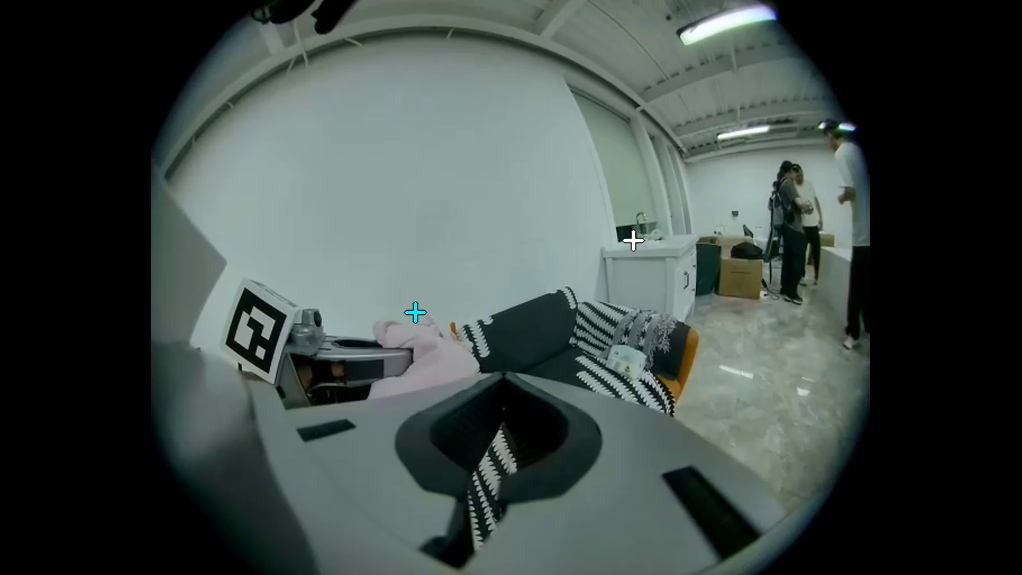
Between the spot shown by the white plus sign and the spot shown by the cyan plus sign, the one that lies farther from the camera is the spot shown by the white plus sign.
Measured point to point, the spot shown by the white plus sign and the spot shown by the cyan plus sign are one thousand five hundred thirty-five millimetres apart.
